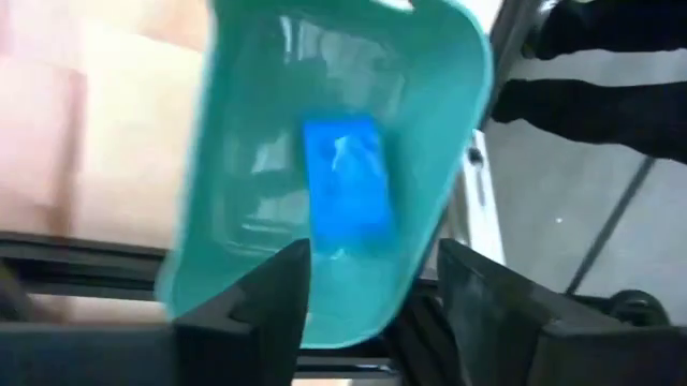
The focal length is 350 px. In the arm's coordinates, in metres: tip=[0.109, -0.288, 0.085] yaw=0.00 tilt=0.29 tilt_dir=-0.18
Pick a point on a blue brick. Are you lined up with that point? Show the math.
Blue brick: pixel (346, 178)
Going straight down, the gripper lands at: (332, 189)
Error right in the image ≈ 0.006 m
Error up in the image ≈ 0.005 m
Image right, in the arm's axes = (cos(yaw), sin(yaw)) = (cos(0.00), sin(0.00)) = (1.000, 0.000)
Image up, in the arm's axes = (-sin(yaw), cos(yaw)) = (0.000, 1.000)
Move = error right × image right + error up × image up = 0.006 × (1.000, 0.000) + 0.005 × (0.000, 1.000) = (0.006, 0.005) m
New position = tip + move = (0.109, -0.288) + (0.006, 0.005) = (0.115, -0.283) m
Distance to move = √(0.006² + 0.005²) = 0.008 m
Lined up (within 0.02 m)? 0.008 < 0.02, so yes
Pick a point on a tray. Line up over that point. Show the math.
Tray: pixel (440, 128)
Going straight down, the gripper lands at: (332, 189)
Error right in the image ≈ 0.048 m
Error up in the image ≈ 0.028 m
Image right, in the arm's axes = (cos(yaw), sin(yaw)) = (cos(0.00), sin(0.00)) = (1.000, 0.000)
Image up, in the arm's axes = (-sin(yaw), cos(yaw)) = (0.000, 1.000)
Move = error right × image right + error up × image up = 0.048 × (1.000, 0.000) + 0.028 × (0.000, 1.000) = (0.048, 0.028) m
New position = tip + move = (0.109, -0.288) + (0.048, 0.028) = (0.157, -0.260) m
Distance to move = √(0.048² + 0.028²) = 0.056 m
Lined up before moving (within 0.02 m)? 0.056 ≥ 0.02, so no
